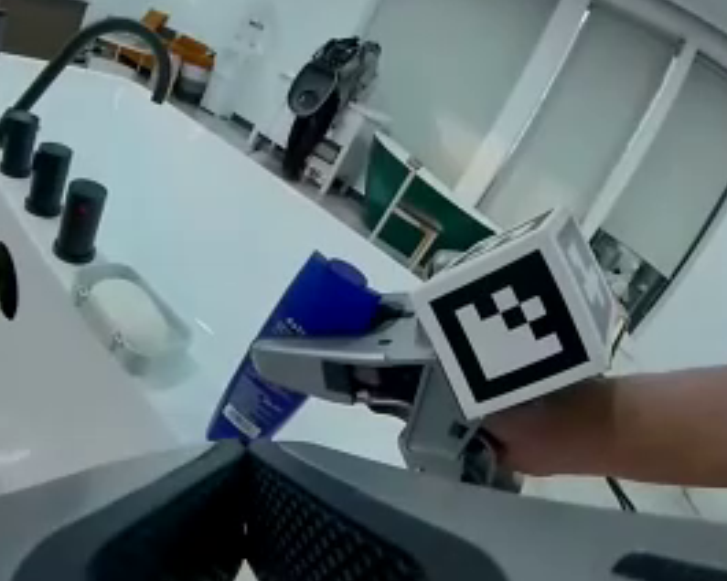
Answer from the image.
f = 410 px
Give the range difference of the point at (454,226) relative to the bottle at (311,300). I need it in cm. 279
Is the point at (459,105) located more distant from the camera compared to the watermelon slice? Watermelon slice not found.
